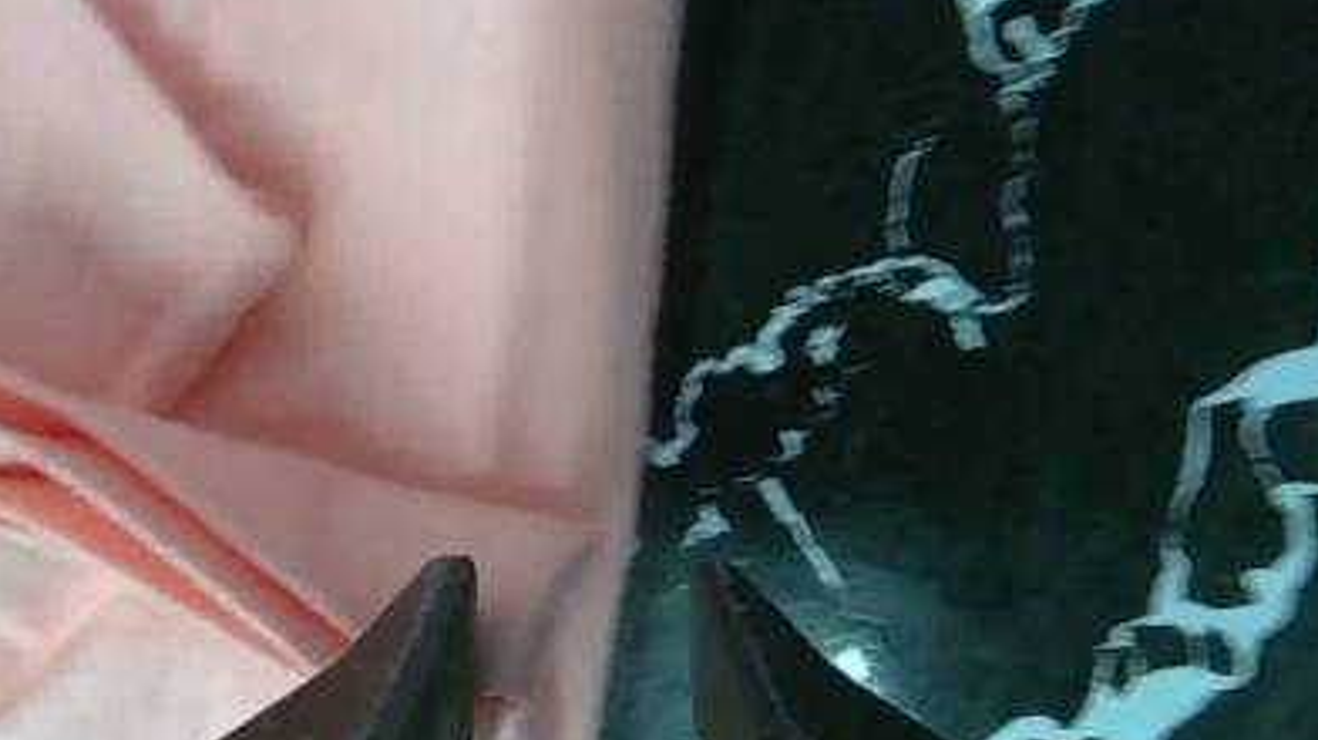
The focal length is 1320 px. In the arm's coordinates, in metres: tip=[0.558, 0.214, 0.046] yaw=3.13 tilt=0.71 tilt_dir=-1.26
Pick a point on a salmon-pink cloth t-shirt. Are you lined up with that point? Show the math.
Salmon-pink cloth t-shirt: at (92, 28)
Going straight down, the gripper lands at: (638, 518)
Gap right in the picture ≈ -0.089 m
Gap up in the picture ≈ 0.067 m
Picture right, in the arm's axes = (cos(yaw), sin(yaw)) = (cos(3.13), sin(3.13)) = (-1.000, 0.012)
Picture up, in the arm's axes = (-sin(yaw), cos(yaw)) = (-0.012, -1.000)
Move = gap right · picture right + gap up · picture up = -0.089 · (-1.000, 0.012) + 0.067 · (-0.012, -1.000) = (0.088, -0.068) m
New position = tip + move = (0.558, 0.214) + (0.088, -0.068) = (0.646, 0.146) m
Distance to move = √(0.088² + (-0.068)²) = 0.111 m
Lined up (within 0.02 m)? 0.111 ≥ 0.02, so no
